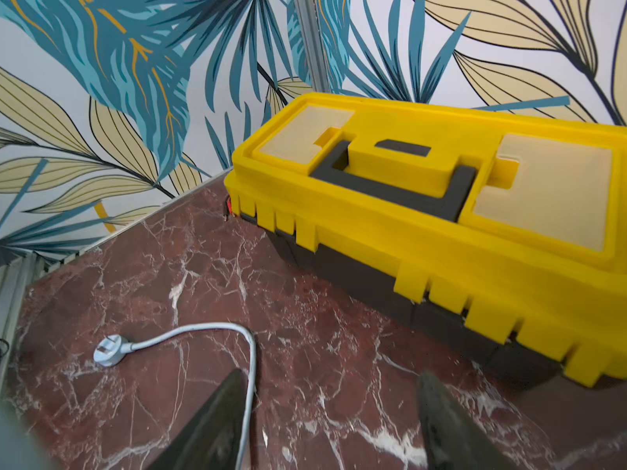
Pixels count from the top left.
**Question:** How far do the arm's fingertips sit from the toolbox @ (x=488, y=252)? I need it in cm.
**Answer:** 12.1 cm

